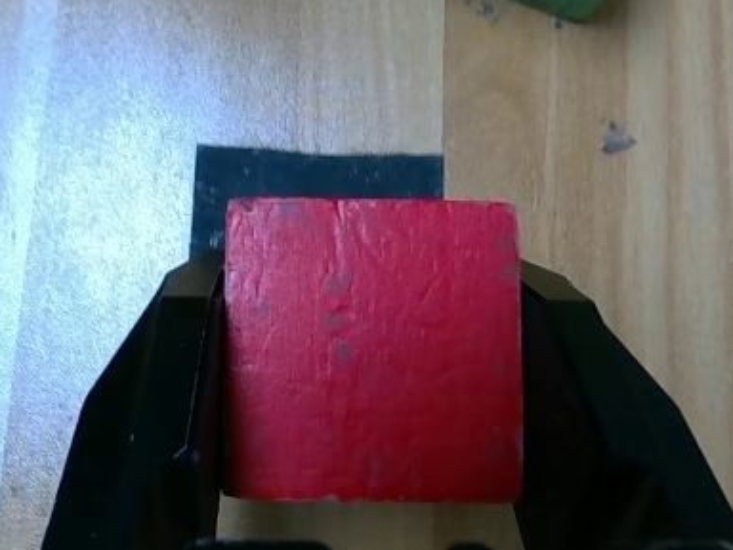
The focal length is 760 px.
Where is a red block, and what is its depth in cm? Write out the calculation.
Pixel: (375, 346)
Opposite edges: (359, 197), (359, 501)
Apparent span = 501 - 197 = 304 px
True span ≈ 4.1 cm
Depth = focal length × true span / apparent span = 760 × 4.1 / 304 = 10.2 cm
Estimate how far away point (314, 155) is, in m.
0.15
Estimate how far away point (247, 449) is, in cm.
10.2
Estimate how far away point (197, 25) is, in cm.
15.5
